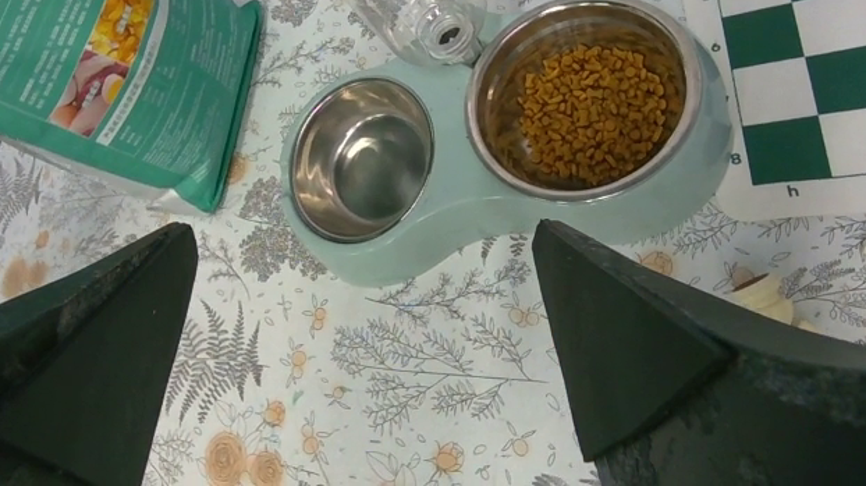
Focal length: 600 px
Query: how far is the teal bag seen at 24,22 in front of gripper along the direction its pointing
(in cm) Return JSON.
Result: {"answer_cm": 24.4}
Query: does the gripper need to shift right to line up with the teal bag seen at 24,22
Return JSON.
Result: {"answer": false}
